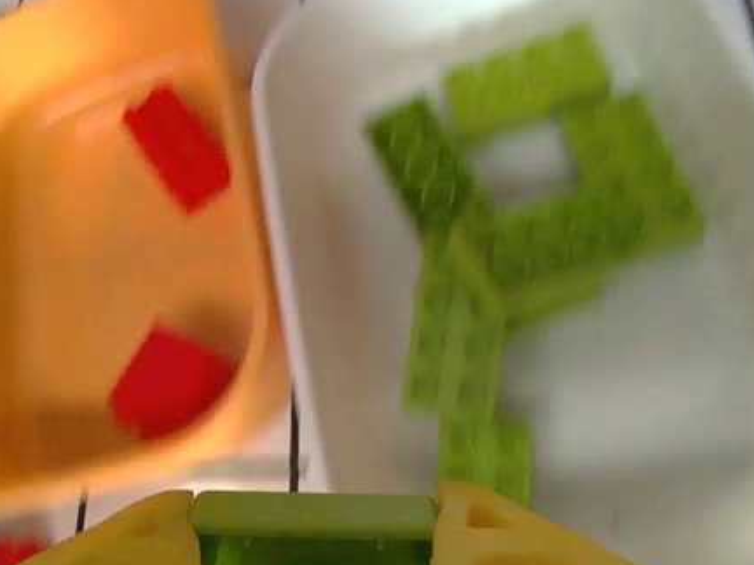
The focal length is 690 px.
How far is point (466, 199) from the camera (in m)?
0.28
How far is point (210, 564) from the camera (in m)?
0.07
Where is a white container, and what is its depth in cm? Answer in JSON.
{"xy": [688, 401], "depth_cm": 23.9}
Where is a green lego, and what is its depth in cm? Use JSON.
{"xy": [517, 88], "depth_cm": 28.3}
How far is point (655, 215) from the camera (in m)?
0.25
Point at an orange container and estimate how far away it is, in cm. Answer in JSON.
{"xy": [51, 246], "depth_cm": 36.1}
